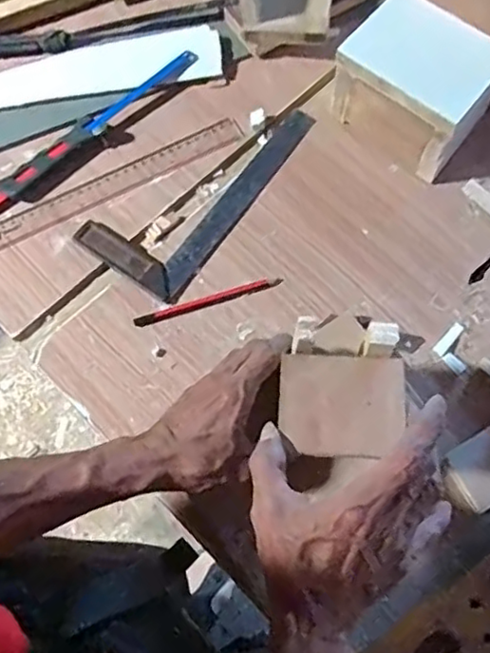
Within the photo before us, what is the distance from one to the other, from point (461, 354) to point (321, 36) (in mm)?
353

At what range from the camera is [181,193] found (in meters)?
0.620

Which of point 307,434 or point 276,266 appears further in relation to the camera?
point 276,266

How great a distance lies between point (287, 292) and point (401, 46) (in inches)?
9.65

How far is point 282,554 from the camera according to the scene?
369 millimetres

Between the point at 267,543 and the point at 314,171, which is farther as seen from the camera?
the point at 314,171

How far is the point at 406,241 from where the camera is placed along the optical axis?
602 mm

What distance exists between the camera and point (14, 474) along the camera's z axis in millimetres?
393

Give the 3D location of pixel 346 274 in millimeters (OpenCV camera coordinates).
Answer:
(96, -50, 589)

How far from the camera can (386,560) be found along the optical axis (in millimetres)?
370

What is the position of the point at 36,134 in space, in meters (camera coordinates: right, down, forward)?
(-0.212, -0.195, 0.637)

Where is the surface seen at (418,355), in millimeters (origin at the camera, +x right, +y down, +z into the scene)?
(157, 26, 561)

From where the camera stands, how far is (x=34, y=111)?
2.116 feet

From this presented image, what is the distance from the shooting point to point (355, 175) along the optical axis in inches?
24.52

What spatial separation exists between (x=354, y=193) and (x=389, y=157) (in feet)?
0.186

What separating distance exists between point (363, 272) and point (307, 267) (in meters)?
0.054

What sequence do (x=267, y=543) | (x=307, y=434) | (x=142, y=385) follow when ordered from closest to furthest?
(x=267, y=543)
(x=307, y=434)
(x=142, y=385)

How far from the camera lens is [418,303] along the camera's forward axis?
58.0 centimetres

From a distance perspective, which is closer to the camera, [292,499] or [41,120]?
[292,499]

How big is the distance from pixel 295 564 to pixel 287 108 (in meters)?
0.467

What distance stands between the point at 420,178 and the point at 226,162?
0.645 feet

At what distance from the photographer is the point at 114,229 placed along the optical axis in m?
0.608

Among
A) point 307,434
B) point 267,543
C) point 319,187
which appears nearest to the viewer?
point 267,543
